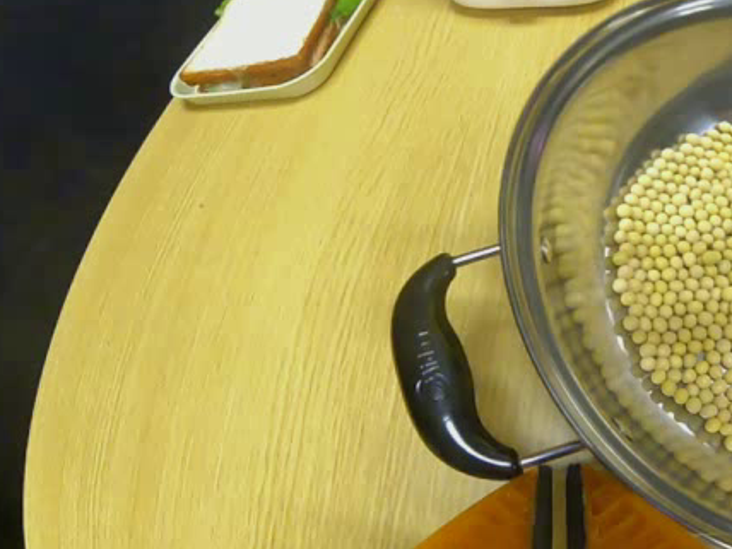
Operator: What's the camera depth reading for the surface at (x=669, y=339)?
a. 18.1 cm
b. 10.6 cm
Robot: a. 18.1 cm
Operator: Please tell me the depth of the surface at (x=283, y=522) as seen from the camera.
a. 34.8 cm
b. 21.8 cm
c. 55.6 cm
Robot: b. 21.8 cm
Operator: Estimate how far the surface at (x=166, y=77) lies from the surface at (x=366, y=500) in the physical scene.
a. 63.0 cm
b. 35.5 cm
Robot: a. 63.0 cm
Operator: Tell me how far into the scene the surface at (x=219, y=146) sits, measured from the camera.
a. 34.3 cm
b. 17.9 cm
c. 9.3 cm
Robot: a. 34.3 cm
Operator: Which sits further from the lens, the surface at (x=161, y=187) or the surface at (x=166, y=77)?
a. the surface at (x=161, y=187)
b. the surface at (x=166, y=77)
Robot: b. the surface at (x=166, y=77)
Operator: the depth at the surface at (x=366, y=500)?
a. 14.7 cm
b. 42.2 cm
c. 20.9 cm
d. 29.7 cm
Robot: c. 20.9 cm
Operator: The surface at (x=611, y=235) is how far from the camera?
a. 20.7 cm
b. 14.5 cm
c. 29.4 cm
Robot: a. 20.7 cm
